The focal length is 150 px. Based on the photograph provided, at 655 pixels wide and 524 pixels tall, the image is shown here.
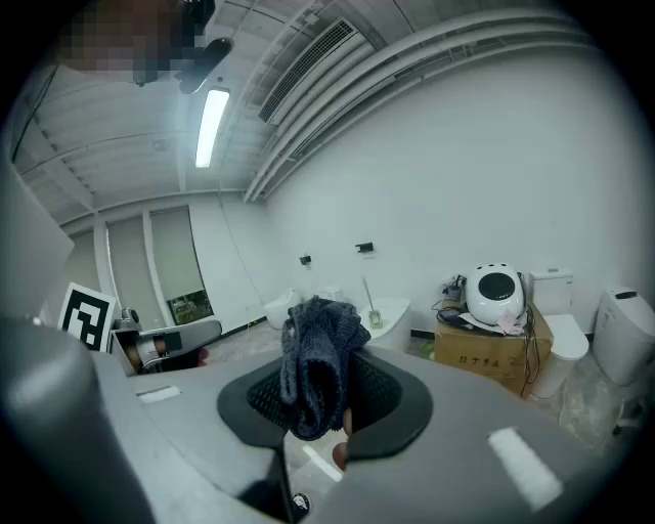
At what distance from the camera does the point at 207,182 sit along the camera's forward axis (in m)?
2.211

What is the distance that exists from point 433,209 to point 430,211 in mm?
33

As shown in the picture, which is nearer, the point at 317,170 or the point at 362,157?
the point at 362,157

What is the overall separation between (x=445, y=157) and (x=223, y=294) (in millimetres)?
3668

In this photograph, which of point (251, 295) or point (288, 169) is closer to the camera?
point (288, 169)

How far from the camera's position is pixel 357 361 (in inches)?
3.22

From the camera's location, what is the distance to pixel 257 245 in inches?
121.68

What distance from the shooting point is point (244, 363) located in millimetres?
68

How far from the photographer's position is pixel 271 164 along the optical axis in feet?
6.876

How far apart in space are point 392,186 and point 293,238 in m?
1.927

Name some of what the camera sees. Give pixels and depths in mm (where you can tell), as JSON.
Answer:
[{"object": "cloth", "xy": [317, 374], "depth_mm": 74}, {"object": "toilet brush", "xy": [369, 298]}, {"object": "white low fixture", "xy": [391, 315], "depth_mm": 1235}]

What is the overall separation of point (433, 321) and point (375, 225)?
119.8 centimetres

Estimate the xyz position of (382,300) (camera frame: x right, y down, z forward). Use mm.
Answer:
(582, 364, 1585)

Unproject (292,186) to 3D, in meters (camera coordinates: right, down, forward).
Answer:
(-0.621, -1.382, 2.459)

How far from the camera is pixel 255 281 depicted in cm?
300.4

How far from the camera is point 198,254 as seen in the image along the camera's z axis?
230.3cm

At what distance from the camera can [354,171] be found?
160.4 cm
